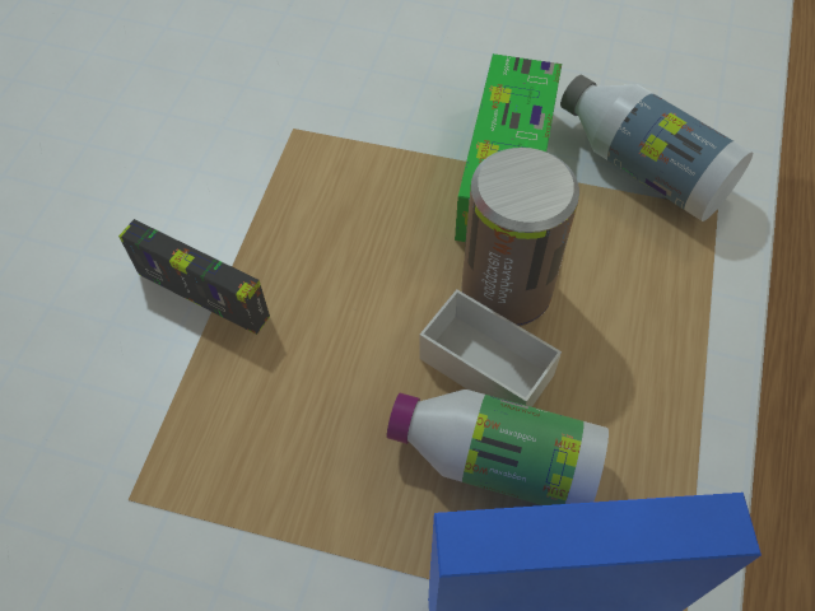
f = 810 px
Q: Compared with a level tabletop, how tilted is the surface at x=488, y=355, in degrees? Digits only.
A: 0
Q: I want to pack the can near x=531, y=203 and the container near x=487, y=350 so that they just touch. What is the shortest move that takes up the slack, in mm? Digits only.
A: 6
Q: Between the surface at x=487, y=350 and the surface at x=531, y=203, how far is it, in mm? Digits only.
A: 127
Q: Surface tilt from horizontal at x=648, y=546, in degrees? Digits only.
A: 0
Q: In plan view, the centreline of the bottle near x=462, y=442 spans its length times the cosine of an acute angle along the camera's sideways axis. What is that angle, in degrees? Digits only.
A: 17
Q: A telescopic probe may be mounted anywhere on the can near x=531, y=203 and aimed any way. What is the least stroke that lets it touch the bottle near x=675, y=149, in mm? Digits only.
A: 103
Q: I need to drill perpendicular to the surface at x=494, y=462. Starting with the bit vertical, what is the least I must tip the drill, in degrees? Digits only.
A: 45
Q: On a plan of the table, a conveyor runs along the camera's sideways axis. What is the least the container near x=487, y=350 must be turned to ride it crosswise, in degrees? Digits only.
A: 53
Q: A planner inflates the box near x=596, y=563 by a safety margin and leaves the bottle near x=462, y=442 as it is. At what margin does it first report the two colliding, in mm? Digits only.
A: 36
